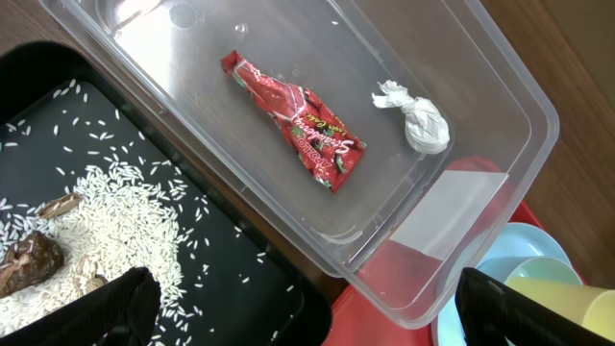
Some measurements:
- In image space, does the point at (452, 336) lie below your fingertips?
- yes
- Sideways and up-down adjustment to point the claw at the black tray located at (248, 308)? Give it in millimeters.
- left 47 mm and down 133 mm
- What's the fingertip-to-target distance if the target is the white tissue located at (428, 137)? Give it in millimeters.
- 214 mm
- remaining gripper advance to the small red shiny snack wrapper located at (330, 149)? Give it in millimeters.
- 172 mm
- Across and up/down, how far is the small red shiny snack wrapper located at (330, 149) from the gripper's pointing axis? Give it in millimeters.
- right 19 mm and down 24 mm
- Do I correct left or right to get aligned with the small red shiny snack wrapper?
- right
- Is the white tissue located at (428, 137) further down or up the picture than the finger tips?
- up
